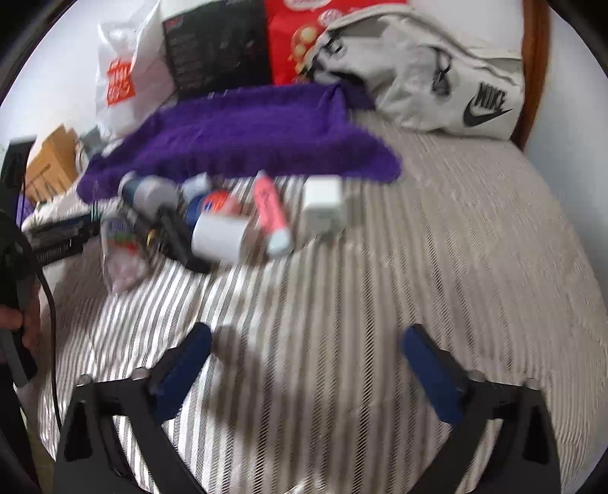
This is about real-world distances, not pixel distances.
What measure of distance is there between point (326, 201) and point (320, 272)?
4.4cm

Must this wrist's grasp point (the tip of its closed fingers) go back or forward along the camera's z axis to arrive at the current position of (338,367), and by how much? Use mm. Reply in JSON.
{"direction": "back", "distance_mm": 20}

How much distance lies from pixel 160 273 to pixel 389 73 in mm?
333

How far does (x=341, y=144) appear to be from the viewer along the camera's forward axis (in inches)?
6.45

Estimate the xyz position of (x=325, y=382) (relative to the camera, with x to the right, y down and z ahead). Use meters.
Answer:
(0.008, 0.062, 0.105)

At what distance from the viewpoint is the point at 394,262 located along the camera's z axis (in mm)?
143

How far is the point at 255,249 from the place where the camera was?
0.511 feet

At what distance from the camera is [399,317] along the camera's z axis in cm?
12.2

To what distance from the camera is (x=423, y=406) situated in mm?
92

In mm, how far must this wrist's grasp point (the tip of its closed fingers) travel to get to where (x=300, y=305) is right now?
11

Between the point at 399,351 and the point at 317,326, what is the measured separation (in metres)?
0.047

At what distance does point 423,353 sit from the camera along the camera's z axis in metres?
0.083

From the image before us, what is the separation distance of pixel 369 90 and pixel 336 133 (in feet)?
0.566

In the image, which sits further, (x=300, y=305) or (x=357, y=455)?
(x=300, y=305)

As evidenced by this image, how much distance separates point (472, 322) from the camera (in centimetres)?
11.5

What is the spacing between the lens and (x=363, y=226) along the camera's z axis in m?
0.162

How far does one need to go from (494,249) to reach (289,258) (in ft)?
0.535

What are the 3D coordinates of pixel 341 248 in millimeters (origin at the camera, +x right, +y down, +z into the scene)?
(21, -6, 152)

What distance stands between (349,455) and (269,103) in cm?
40.1

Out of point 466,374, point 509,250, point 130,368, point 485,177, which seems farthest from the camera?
point 485,177

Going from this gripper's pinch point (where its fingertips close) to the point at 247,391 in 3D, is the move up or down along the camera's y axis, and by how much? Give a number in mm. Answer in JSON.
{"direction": "down", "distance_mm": 32}

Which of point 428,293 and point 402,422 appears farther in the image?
point 428,293

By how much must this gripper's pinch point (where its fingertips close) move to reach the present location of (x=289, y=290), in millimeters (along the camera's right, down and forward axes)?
(-12, -18, 7)

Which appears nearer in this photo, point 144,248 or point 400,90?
point 144,248

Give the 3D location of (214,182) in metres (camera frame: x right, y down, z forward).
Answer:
(-0.085, -0.068, 0.190)

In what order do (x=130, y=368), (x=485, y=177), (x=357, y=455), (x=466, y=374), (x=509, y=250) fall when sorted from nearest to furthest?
(x=466, y=374) < (x=357, y=455) < (x=130, y=368) < (x=509, y=250) < (x=485, y=177)

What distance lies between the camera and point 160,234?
0.502 ft
